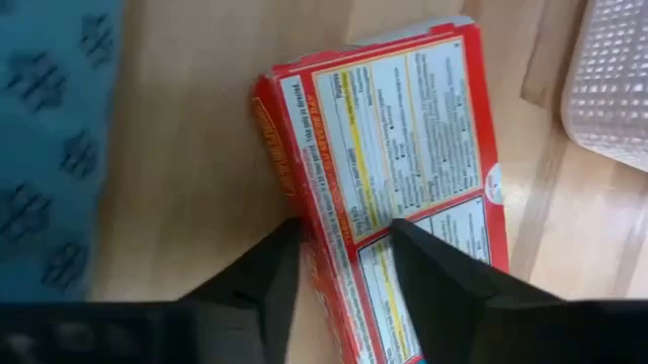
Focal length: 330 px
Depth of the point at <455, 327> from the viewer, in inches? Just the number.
2.6
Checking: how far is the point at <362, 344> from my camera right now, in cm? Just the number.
10.7
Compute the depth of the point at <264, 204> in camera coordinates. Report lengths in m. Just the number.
0.107
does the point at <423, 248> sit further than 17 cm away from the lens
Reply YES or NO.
NO
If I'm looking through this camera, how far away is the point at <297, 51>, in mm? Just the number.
103
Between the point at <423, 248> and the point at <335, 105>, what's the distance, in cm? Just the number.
4.5
